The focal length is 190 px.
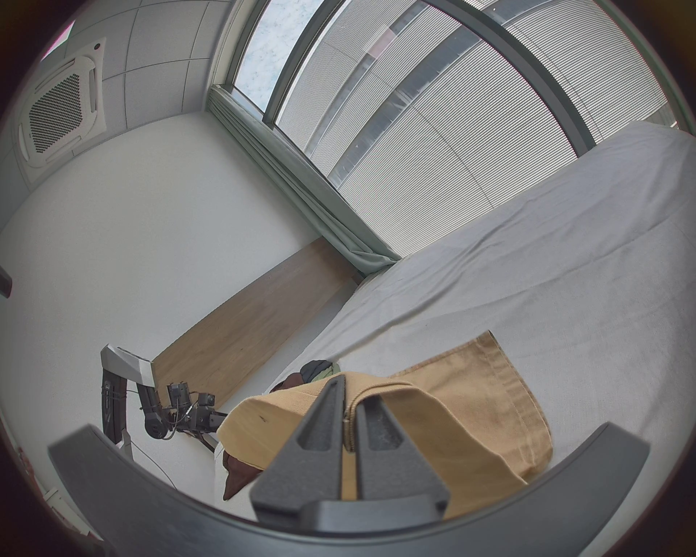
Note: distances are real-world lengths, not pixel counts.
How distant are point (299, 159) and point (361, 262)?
2.778 ft

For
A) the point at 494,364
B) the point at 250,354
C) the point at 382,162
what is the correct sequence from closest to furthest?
1. the point at 494,364
2. the point at 250,354
3. the point at 382,162

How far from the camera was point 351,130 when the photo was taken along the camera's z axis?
3.305 ft

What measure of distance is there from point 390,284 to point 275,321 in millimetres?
666

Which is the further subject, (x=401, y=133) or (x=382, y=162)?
(x=382, y=162)

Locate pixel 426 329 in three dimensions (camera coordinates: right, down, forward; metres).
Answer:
(0.193, 0.120, 0.424)

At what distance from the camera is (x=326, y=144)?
45.18 inches

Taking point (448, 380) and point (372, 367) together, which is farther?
point (372, 367)

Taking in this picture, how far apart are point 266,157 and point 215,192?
1.520 feet

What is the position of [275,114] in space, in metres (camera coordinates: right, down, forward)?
(-0.601, -1.388, 1.205)

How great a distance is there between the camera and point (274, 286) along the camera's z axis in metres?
1.098

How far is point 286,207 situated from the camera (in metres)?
1.377

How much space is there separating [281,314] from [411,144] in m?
1.215

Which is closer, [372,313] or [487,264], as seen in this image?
[487,264]

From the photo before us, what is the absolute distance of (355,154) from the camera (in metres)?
1.085

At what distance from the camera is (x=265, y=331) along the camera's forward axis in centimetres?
96.4

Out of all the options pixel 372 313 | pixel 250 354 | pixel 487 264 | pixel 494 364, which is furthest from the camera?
pixel 250 354

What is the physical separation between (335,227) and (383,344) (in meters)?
0.956

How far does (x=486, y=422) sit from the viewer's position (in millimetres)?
157

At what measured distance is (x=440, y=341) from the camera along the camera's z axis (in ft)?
1.161

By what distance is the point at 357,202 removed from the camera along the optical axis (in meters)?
1.237

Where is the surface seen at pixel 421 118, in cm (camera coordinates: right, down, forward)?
(39.7, -85.7, 76.6)

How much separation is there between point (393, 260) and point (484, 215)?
62.6cm
